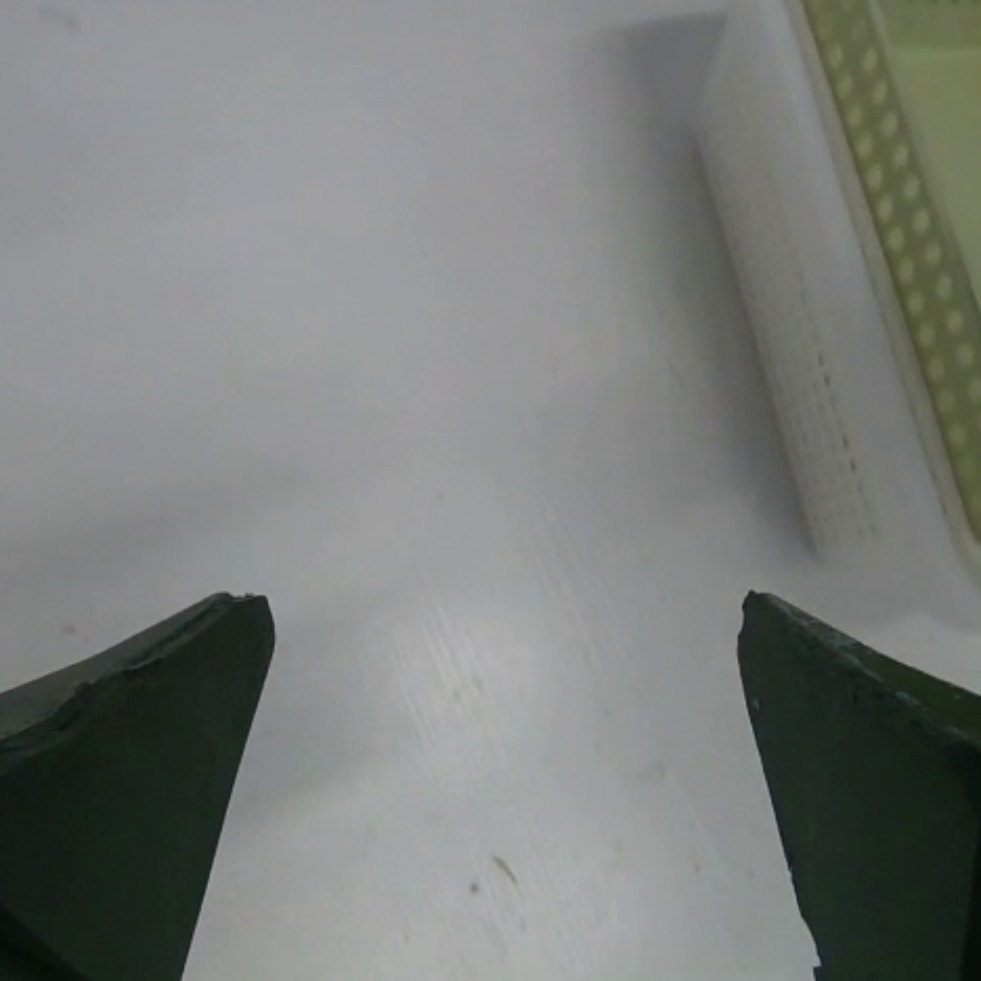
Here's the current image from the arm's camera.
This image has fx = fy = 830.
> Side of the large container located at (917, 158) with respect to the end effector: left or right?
right
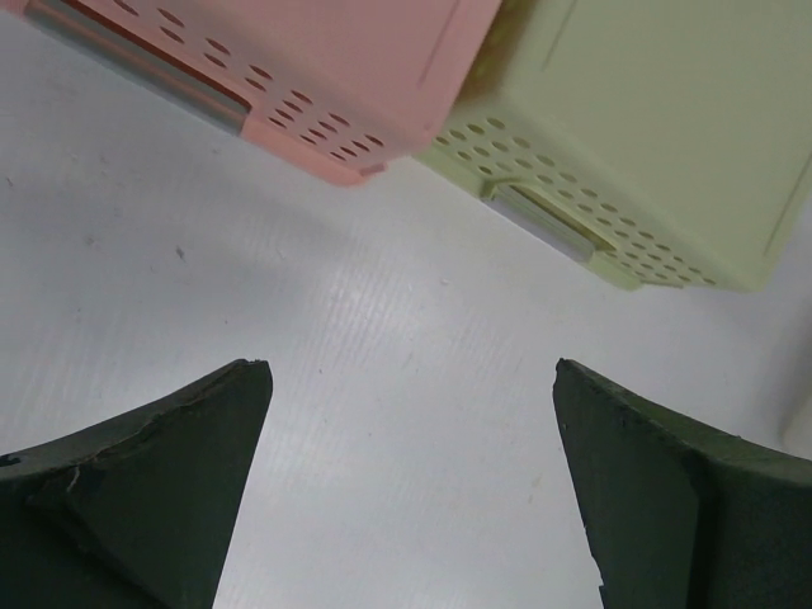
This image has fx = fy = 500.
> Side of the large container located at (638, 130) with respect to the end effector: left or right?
right
